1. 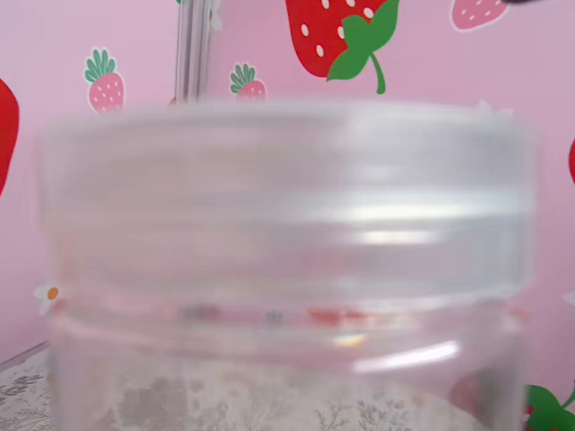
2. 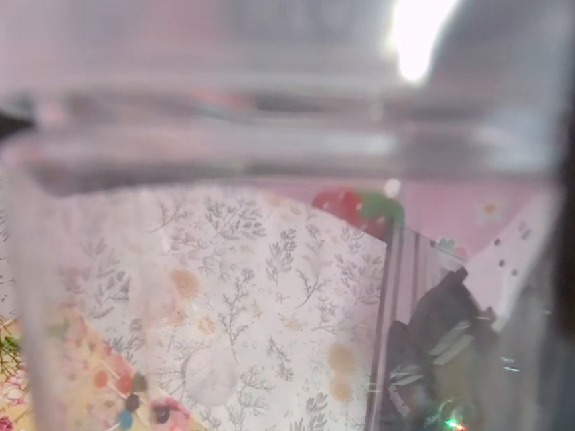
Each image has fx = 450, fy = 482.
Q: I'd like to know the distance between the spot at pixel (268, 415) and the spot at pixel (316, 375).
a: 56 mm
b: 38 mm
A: a
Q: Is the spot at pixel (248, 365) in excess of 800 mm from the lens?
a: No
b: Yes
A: a
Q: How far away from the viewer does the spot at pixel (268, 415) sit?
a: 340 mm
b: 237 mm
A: a
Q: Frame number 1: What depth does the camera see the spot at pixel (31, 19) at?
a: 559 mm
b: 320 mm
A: a
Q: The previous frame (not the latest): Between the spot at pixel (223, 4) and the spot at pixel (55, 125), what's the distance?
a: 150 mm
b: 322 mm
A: b
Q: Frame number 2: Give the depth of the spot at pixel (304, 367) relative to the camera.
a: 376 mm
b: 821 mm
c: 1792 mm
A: a
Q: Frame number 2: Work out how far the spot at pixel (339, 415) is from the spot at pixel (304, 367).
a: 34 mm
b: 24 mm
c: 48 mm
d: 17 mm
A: c
